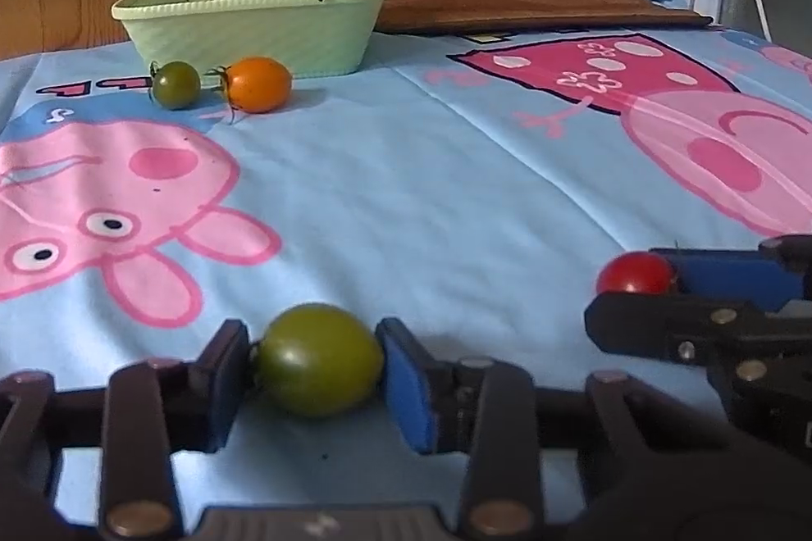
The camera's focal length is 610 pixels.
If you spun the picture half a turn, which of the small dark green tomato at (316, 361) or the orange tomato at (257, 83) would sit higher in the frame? the small dark green tomato
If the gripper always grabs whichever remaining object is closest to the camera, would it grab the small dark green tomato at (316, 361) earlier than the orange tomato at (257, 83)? yes
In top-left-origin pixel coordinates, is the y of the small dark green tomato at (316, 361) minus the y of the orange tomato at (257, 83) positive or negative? positive
